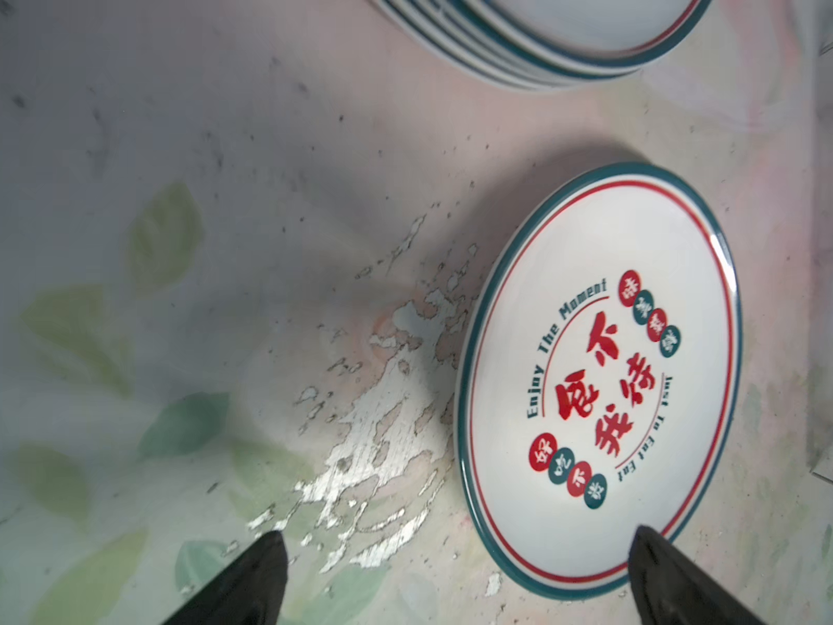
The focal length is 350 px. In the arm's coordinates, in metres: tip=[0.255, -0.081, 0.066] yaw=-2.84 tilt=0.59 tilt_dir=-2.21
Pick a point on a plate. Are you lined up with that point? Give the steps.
Plate: at (599, 367)
Where the gripper would land: (385, 458)
Error right in the picture ≈ 0.117 m
Error up in the picture ≈ 0.024 m
Picture right, in the arm's axes = (cos(yaw), sin(yaw)) = (cos(-2.84), sin(-2.84)) = (-0.955, -0.297)
Picture up, in the arm's axes = (-sin(yaw), cos(yaw)) = (0.297, -0.955)
Move = error right * picture right + error up * picture up = 0.117 * (-0.955, -0.297) + 0.024 * (0.297, -0.955) = (-0.105, -0.058) m
Target = tip + move = (0.255, -0.081) + (-0.105, -0.058) = (0.150, -0.139) m
Length of the move = sqrt((-0.105)^2 + (-0.058)^2) = 0.120 m
Lined up (within 0.02 m)? 0.120 >= 0.02, so no
